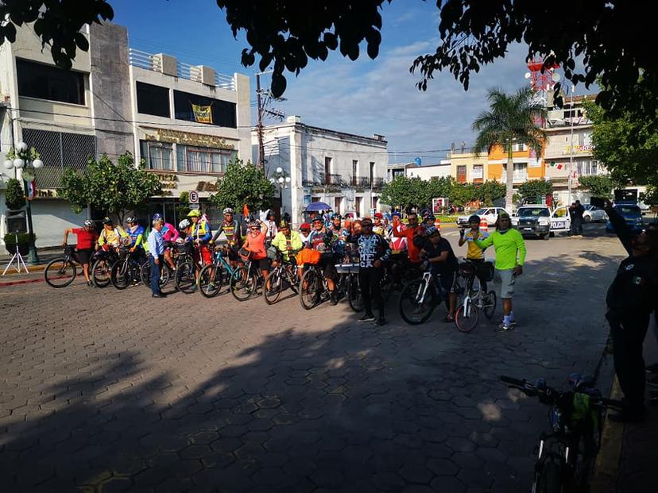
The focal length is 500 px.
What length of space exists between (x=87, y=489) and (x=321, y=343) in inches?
157

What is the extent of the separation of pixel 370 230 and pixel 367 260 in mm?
531

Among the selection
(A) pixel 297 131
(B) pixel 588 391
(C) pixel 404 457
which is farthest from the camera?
(A) pixel 297 131

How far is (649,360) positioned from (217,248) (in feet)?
28.3

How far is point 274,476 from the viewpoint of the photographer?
3.75m

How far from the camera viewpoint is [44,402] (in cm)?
521

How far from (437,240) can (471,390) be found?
10.5ft

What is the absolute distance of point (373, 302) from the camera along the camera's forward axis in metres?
9.28

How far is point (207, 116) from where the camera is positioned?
3142 cm

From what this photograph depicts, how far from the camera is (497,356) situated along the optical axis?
257 inches

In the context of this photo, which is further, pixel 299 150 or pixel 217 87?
pixel 299 150

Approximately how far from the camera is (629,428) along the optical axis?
14.6ft

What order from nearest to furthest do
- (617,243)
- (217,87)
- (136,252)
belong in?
(136,252) < (617,243) < (217,87)

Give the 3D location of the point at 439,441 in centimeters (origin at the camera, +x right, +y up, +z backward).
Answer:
(96, -169, -429)

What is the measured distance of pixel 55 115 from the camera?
77.0 feet

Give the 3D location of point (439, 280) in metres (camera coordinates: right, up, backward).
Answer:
(1.82, -0.57, -8.21)

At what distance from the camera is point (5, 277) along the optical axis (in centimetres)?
1468

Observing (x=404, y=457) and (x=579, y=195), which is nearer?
(x=404, y=457)

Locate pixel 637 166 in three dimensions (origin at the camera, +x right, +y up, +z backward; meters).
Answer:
(11.73, 3.05, -18.83)

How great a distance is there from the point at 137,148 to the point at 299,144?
52.7 feet

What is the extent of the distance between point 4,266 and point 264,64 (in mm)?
17848

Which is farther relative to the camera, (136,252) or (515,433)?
(136,252)

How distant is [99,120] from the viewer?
2534 centimetres
